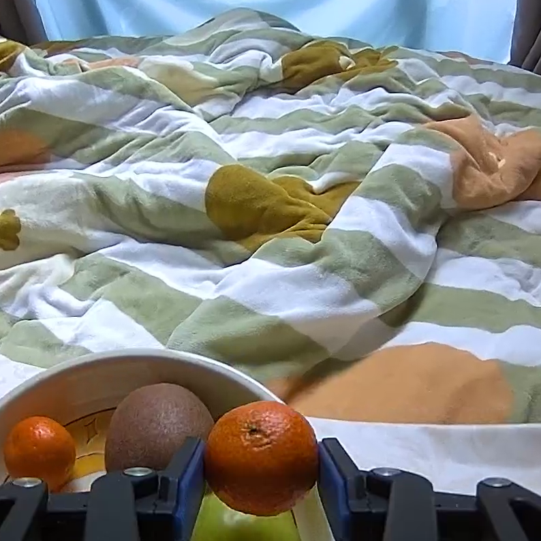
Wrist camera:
Which side of the bowl at (142, 364) would you tap to send it away from the middle of the picture, left or right? -> Right
Would cropping away the right half of the photo leave the part of the bowl at (142, 364) in it? -> Yes
